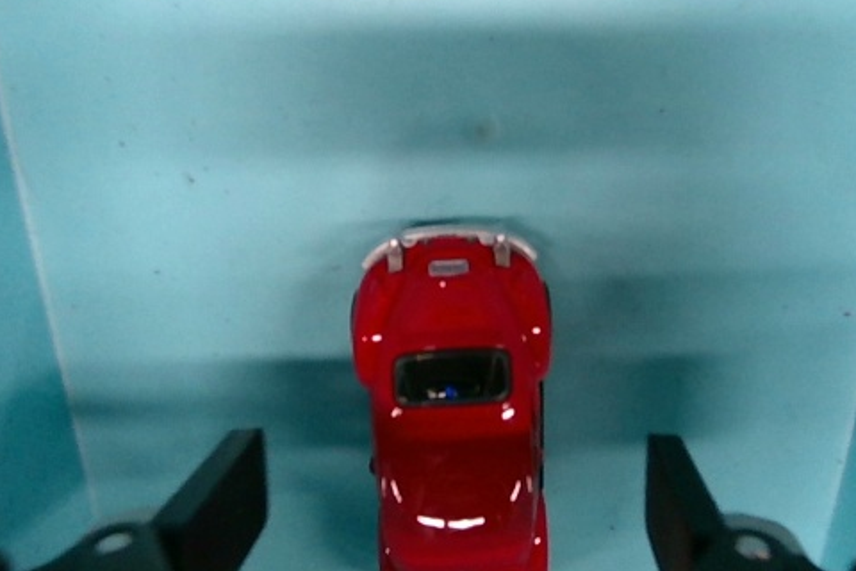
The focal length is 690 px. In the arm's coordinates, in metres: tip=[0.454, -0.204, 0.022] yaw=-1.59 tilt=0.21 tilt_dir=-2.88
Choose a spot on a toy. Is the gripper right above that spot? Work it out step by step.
Toy: pixel (453, 432)
Spot straight below the gripper: (461, 455)
Offset right in the image: about -0.001 m
Offset up in the image: about 0.019 m
Image right, in the arm's axes = (cos(yaw), sin(yaw)) = (cos(-1.59), sin(-1.59)) = (-0.019, -1.000)
Image up, in the arm's axes = (-sin(yaw), cos(yaw)) = (1.000, -0.019)
Move = offset right * image right + offset up * image up = -0.001 * (-0.019, -1.000) + 0.019 * (1.000, -0.019) = (0.019, 0.001) m
Target = tip + move = (0.454, -0.204) + (0.019, 0.001) = (0.473, -0.203) m
Length of the move = sqrt(0.019^2 + 0.001^2) = 0.019 m
Lined up (within 0.02 m)? 0.019 < 0.02, so yes
